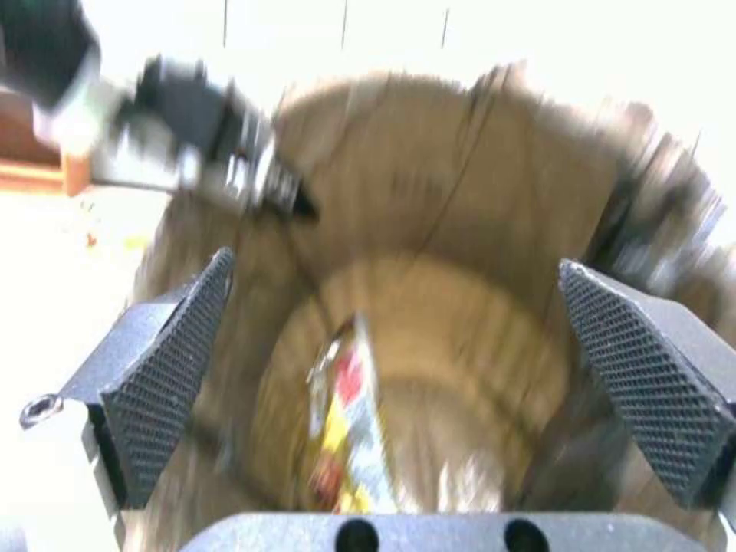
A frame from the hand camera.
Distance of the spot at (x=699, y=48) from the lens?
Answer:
35.7 inches
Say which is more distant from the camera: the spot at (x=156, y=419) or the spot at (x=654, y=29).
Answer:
the spot at (x=654, y=29)
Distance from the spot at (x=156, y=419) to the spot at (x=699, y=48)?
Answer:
49.7 inches
